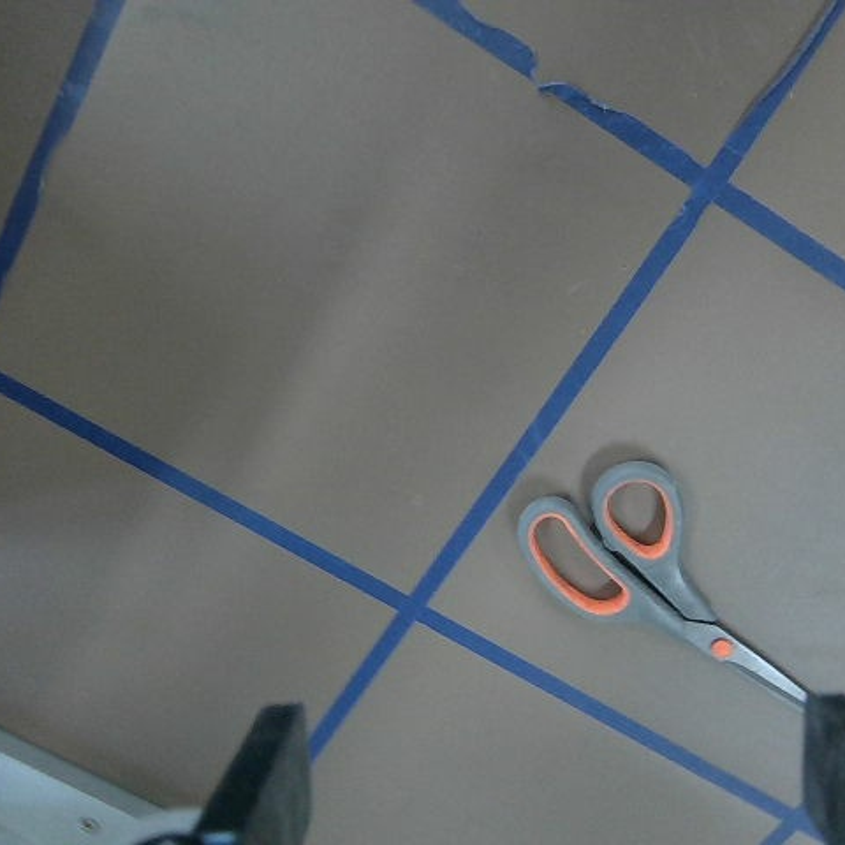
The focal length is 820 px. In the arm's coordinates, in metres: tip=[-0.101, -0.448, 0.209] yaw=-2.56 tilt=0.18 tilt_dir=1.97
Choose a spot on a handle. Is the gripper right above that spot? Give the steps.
Handle: at (655, 558)
Spot straight below the gripper: (534, 418)
Offset right in the picture ≈ 0.055 m
Offset up in the picture ≈ -0.065 m
Picture right, in the arm's axes = (cos(yaw), sin(yaw)) = (cos(-2.56), sin(-2.56)) = (-0.836, -0.549)
Picture up, in the arm's axes = (-sin(yaw), cos(yaw)) = (0.549, -0.836)
Move = offset right × picture right + offset up × picture up = 0.055 × (-0.836, -0.549) + (-0.065) × (0.549, -0.836) = (-0.082, 0.024) m
Goal = tip + move = (-0.101, -0.448) + (-0.082, 0.024) = (-0.183, -0.424) m
Distance to move = √((-0.082)² + 0.024²) = 0.085 m
Lined up (within 0.02 m)? 0.085 ≥ 0.02, so no
